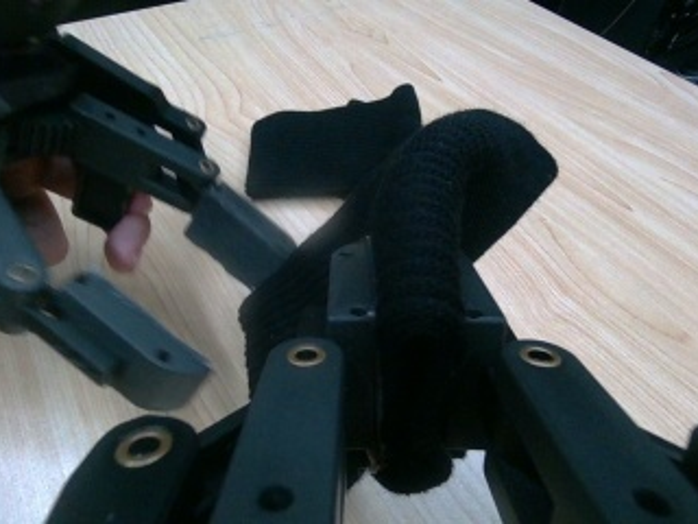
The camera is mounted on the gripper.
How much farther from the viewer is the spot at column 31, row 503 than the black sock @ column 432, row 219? About 9.3cm.
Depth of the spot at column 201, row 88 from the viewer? Looks like 35.8cm.
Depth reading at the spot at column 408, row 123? Approximately 28.3cm.
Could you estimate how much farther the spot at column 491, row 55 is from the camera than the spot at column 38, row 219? The gap is 23.9cm.
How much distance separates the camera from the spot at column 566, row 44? About 44.3cm.
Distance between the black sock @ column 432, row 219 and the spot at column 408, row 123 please Roughly 21.6cm.
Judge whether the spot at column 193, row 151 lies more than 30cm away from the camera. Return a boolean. false
